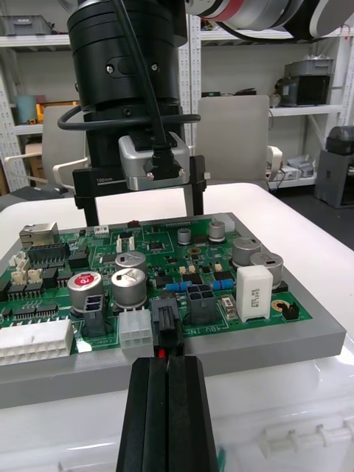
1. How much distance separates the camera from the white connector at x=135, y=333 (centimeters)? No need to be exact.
12 cm or so.
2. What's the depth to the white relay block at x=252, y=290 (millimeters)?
I'd estimate 132 mm.
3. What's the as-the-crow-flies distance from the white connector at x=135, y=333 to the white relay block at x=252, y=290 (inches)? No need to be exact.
The distance is about 2 in.
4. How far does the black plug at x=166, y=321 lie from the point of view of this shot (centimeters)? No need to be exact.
I'd say 12 cm.
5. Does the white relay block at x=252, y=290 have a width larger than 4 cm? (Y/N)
N
